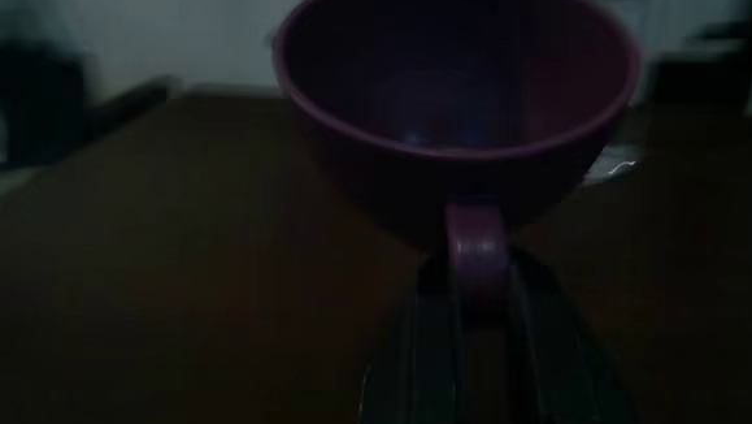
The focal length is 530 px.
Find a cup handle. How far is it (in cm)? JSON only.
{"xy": [477, 238], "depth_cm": 9.3}
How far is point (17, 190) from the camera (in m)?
0.363
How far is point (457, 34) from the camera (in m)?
0.160
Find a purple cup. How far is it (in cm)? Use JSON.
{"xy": [460, 154], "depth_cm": 9.4}
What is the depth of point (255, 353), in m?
0.220
